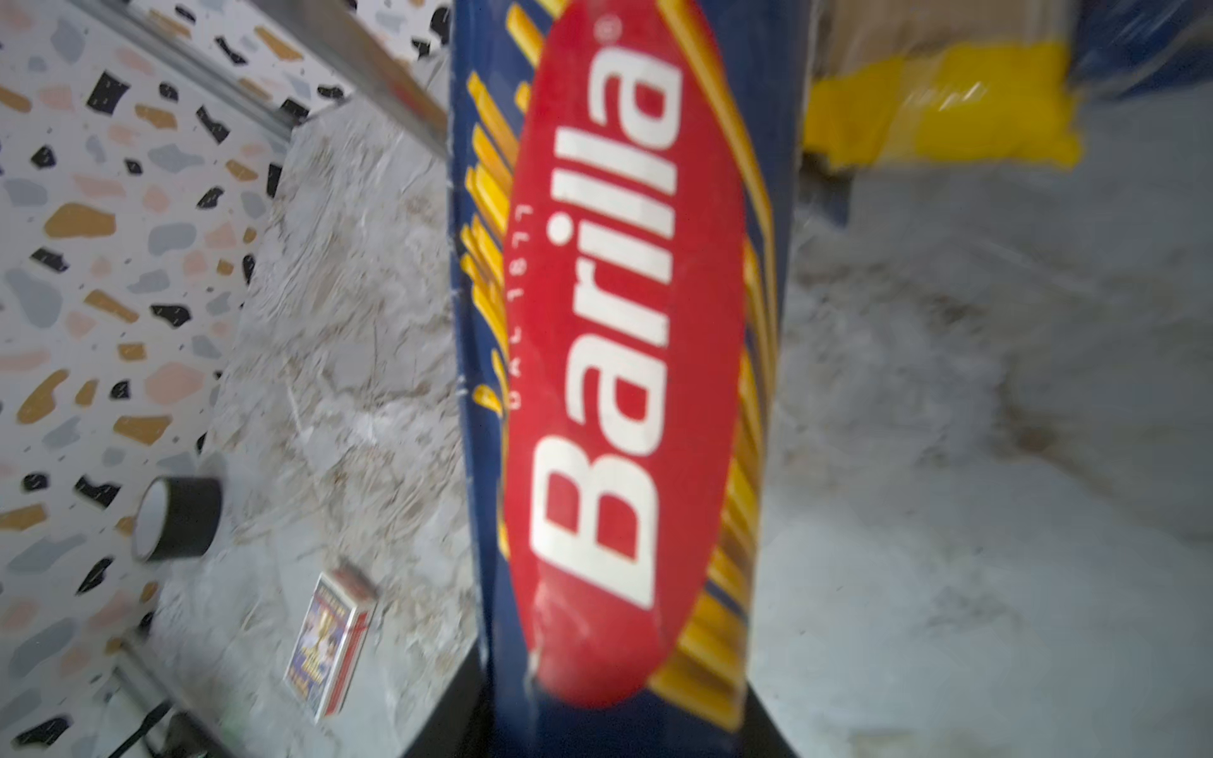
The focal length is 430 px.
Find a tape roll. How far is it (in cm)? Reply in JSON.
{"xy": [177, 518], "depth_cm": 48.4}
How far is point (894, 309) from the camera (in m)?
0.219
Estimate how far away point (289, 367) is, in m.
0.513
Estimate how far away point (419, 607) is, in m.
0.330
